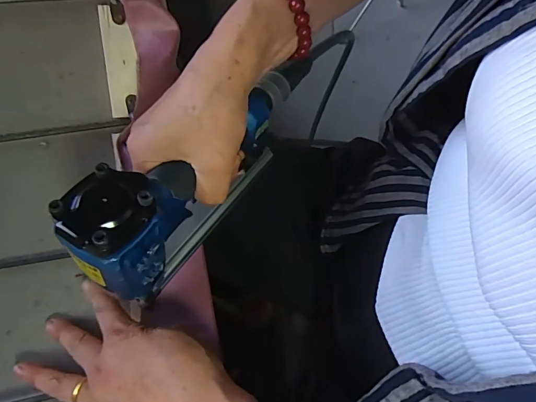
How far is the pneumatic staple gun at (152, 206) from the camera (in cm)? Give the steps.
Edges: (302, 57), (127, 300)
Real size ~ 22.1 cm
Size in pixels = sqrt((302 - 127)**2 + (300 - 57)**2) = 299 px
Focal length ~ 390 px
Depth = focal length * real size / size in pixels = 390 * 22.1 / 299 = 28.8 cm
